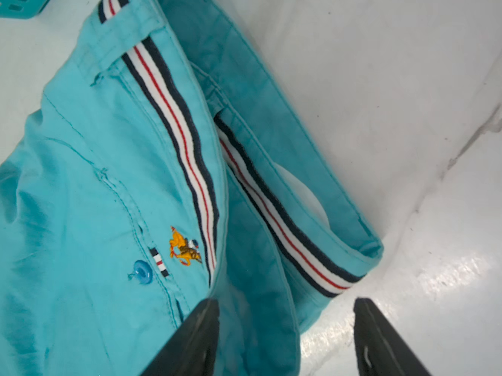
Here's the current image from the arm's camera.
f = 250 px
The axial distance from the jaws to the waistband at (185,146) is 0.046 m.
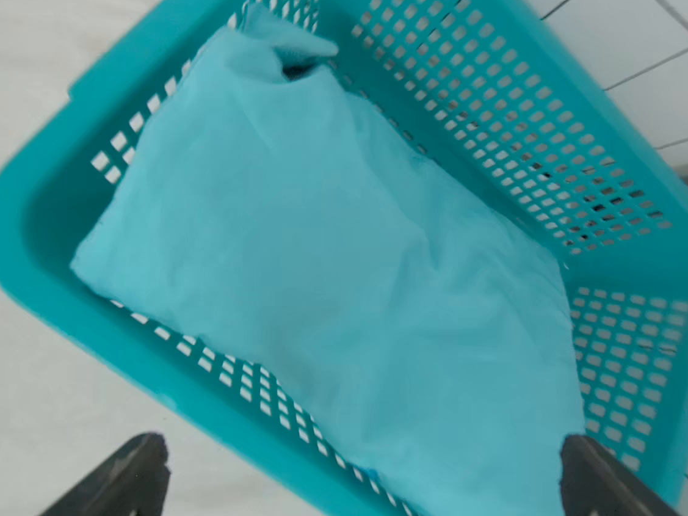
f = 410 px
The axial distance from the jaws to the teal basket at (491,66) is 0.205 m.
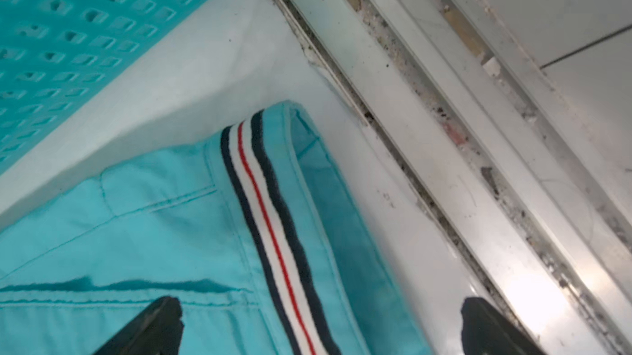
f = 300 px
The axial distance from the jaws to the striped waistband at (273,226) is 0.023 m.
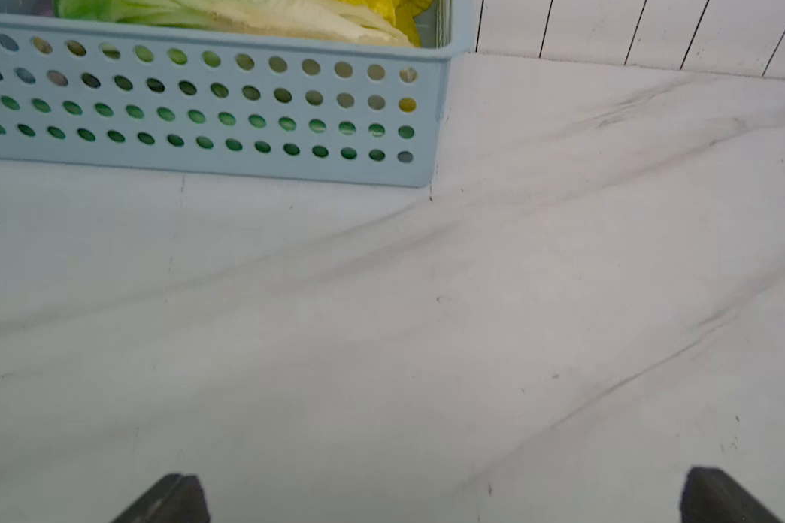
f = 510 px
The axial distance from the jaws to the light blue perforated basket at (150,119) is 0.185 m.
